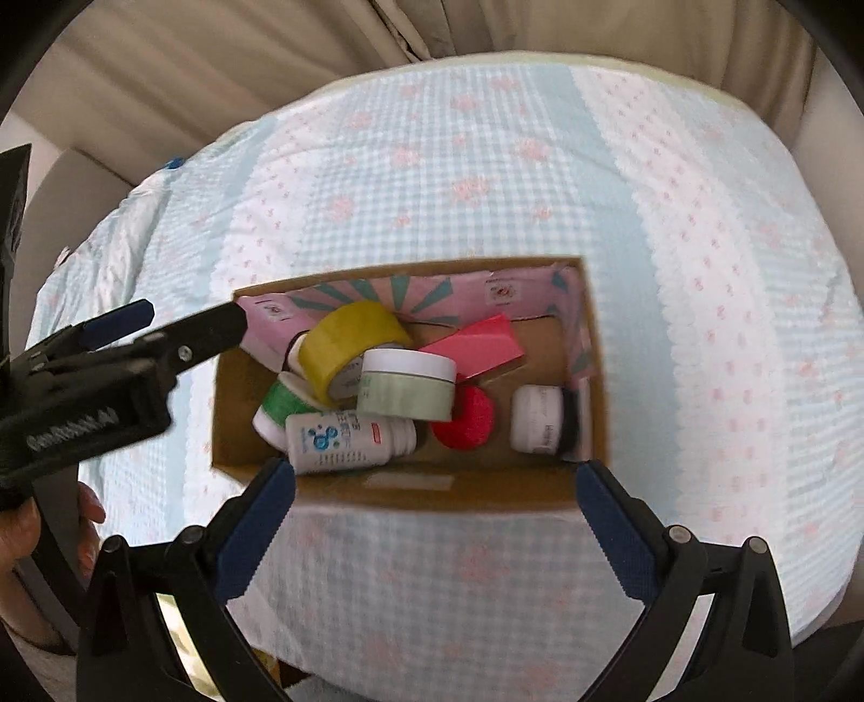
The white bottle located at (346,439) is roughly 0.047 m across.
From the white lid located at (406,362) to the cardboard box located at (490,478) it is 0.112 m.
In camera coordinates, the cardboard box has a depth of 0.242 m.
